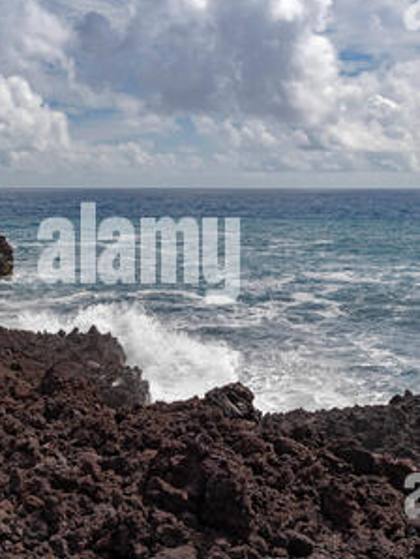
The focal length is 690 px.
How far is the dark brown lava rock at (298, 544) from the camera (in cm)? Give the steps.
Edges: (286, 544), (313, 544)
True span ≈ 21.3 cm
Span in pixels = 313 − 286 = 27 px
Depth = focal length × true span / span in pixels = 690 × 21.3 / 27 = 544.3 cm
